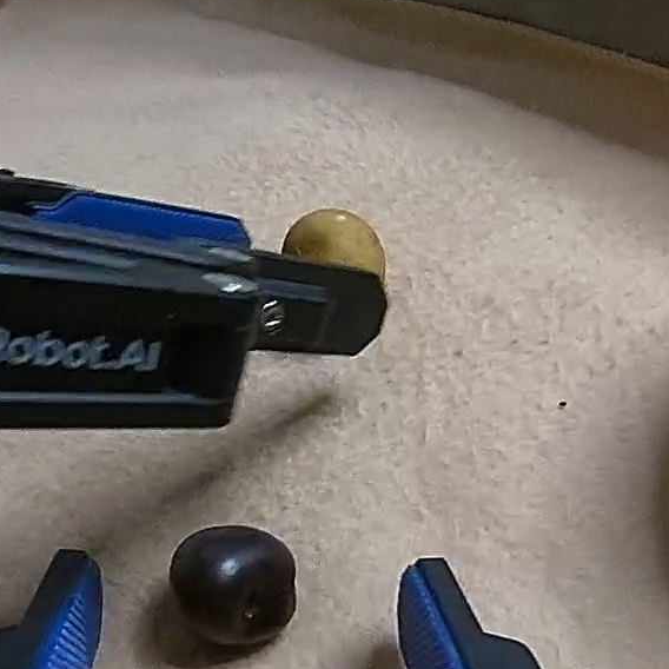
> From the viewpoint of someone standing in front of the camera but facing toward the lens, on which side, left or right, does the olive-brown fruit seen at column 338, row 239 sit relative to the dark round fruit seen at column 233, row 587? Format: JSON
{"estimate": "left"}
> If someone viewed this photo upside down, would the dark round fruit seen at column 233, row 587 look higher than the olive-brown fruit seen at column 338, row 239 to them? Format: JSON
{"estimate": "yes"}
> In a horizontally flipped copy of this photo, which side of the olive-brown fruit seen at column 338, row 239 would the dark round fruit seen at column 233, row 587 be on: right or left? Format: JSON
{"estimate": "right"}
